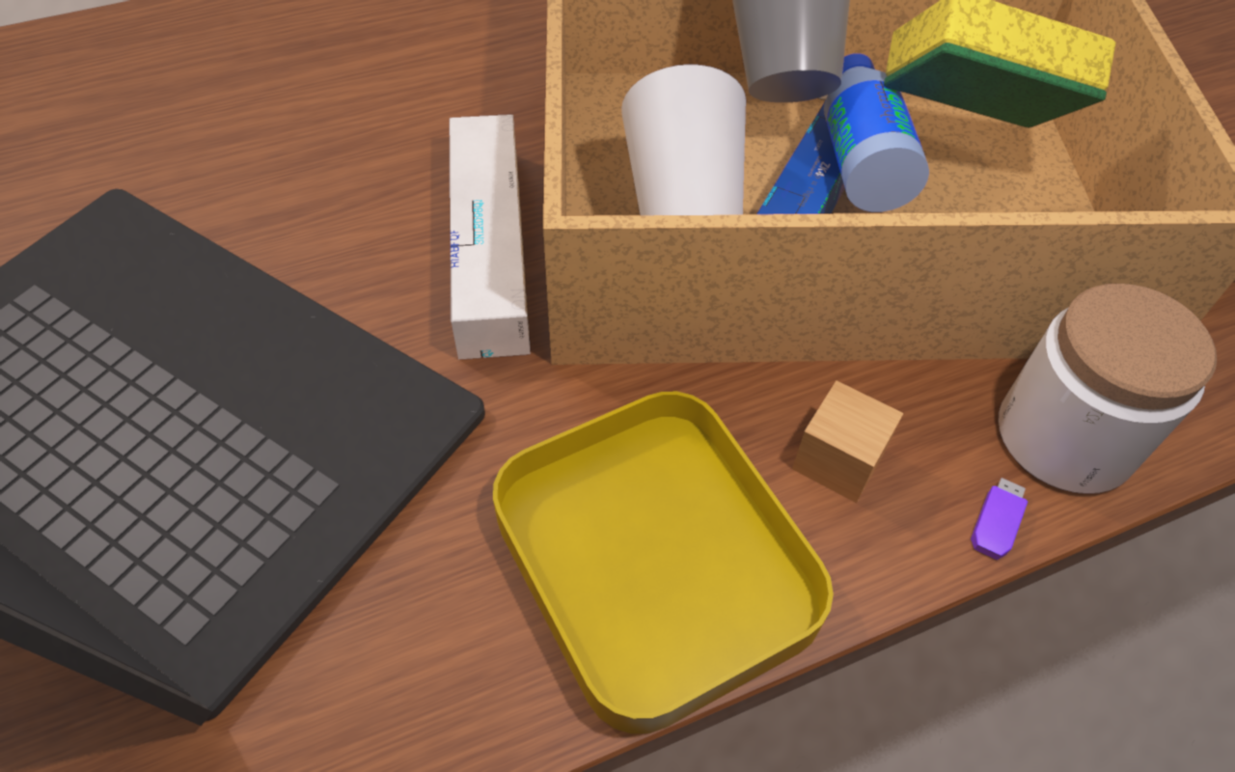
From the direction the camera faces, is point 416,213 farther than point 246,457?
Yes

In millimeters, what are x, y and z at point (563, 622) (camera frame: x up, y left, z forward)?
(-124, 28, 496)

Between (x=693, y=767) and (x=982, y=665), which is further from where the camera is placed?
(x=982, y=665)

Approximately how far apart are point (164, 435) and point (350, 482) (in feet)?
0.379

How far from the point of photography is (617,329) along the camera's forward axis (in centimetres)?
57.1

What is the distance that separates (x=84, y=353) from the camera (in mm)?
581

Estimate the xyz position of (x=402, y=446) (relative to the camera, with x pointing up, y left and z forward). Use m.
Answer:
(-0.035, 0.124, 0.547)

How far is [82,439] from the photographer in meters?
0.544

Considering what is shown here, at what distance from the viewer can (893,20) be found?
73.4 centimetres

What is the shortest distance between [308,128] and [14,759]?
46.5 centimetres

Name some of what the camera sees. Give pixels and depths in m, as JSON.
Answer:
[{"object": "cup", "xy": [687, 141], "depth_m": 0.565}, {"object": "plug", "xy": [1000, 519], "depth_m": 0.530}]

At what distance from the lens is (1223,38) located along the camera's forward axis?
0.816 metres

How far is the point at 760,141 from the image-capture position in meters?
0.721

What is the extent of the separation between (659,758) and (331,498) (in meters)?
0.715

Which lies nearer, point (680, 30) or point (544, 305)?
point (544, 305)

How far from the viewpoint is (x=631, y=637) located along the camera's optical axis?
1.616ft

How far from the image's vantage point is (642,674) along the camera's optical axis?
482 mm

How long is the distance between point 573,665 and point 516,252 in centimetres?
26.2
